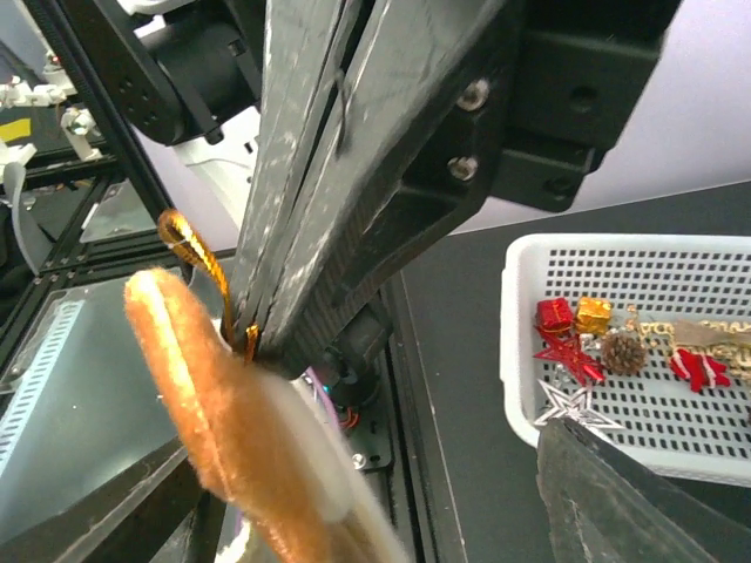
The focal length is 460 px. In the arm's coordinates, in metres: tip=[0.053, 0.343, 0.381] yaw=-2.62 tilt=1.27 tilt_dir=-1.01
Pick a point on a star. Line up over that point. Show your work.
Star: pixel (575, 405)
Where the gripper would land: below the picture
Offset right in the picture ≈ 0.159 m
Offset up in the picture ≈ 0.215 m
Picture right, in the arm's axes = (cos(yaw), sin(yaw)) = (cos(-2.62), sin(-2.62)) = (-0.867, -0.498)
Picture up, in the arm's axes = (-sin(yaw), cos(yaw)) = (0.498, -0.867)
Move = offset right · picture right + offset up · picture up = 0.159 · (-0.867, -0.498) + 0.215 · (0.498, -0.867) = (-0.031, -0.266) m
Target = tip + move = (0.053, 0.343) + (-0.031, -0.266) = (0.022, 0.077) m
Distance to move = √((-0.031)² + (-0.266)²) = 0.268 m
Lined up before the move (within 0.02 m)? 0.268 ≥ 0.02, so no
